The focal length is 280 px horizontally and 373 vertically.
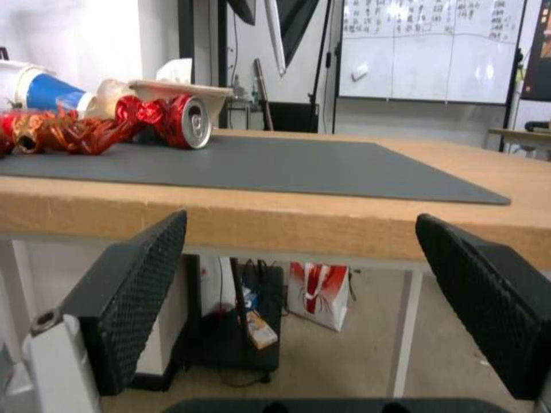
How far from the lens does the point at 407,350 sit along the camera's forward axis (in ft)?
2.70

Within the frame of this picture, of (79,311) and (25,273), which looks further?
(25,273)

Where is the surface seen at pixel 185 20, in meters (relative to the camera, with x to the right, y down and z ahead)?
(-0.297, -0.463, 0.914)

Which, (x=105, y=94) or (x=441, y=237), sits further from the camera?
(x=105, y=94)

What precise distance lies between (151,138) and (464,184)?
0.40 metres

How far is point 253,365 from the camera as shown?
1.07 m

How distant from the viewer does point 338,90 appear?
248.8 cm

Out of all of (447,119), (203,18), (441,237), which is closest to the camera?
(441,237)

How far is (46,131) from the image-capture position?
0.960 ft

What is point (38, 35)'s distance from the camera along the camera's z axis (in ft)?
2.67

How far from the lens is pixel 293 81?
9.102ft

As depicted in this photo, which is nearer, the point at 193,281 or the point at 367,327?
the point at 193,281

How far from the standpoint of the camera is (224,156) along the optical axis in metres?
0.34

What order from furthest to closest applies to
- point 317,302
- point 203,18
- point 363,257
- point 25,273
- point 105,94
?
point 317,302
point 203,18
point 25,273
point 105,94
point 363,257

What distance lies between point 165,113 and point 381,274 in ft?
5.89

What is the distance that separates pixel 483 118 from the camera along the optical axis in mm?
2725

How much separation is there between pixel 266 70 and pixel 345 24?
0.81m

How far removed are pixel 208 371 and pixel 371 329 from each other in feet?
2.63

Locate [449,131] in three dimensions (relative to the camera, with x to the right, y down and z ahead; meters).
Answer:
(1.747, -0.578, 2.783)

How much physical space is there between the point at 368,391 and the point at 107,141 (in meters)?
1.12

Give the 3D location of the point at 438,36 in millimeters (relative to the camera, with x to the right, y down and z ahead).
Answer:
(1381, -1087, 2335)

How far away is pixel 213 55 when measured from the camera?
1.31m

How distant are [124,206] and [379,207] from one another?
0.539ft
